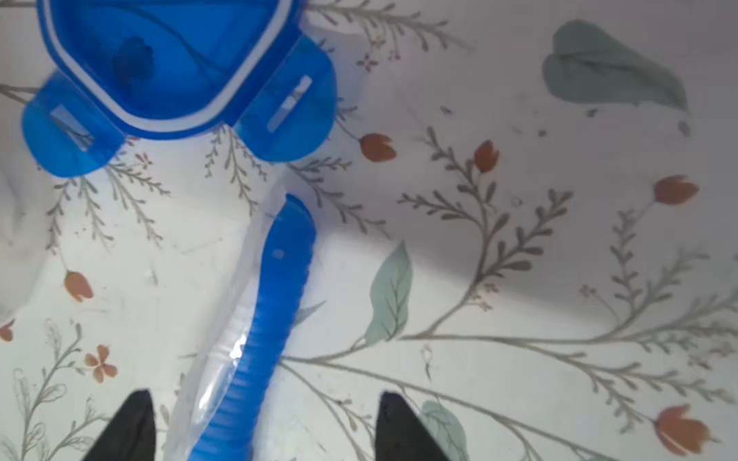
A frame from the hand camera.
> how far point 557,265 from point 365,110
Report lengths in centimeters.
6.2 cm.
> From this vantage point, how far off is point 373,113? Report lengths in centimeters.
12.9 cm.
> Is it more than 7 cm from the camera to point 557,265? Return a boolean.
True
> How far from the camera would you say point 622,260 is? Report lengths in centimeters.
13.4 cm.
